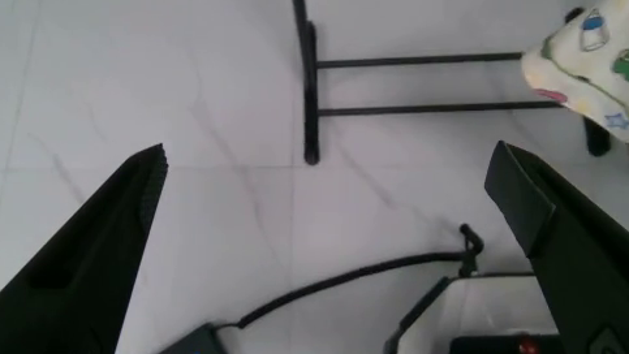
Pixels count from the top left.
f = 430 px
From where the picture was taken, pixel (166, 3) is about 122.7 centimetres away.
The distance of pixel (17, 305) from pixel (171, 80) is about 110.8 centimetres.
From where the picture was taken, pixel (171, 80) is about 116.9 centimetres away.
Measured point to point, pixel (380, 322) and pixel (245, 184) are 46.9 centimetres apart.
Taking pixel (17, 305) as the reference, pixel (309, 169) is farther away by 94.5 centimetres.
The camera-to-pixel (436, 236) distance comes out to 104.3 centimetres.
